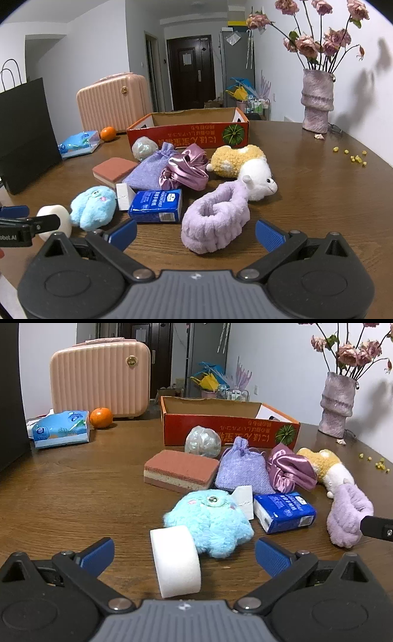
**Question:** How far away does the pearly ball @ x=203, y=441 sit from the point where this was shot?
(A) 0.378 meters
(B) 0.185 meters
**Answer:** A

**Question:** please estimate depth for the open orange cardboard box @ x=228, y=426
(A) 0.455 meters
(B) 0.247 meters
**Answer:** A

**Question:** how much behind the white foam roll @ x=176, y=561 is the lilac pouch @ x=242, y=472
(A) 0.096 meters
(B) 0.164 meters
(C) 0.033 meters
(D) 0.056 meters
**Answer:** B

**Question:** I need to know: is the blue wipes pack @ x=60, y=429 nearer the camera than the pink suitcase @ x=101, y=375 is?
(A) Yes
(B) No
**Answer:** A

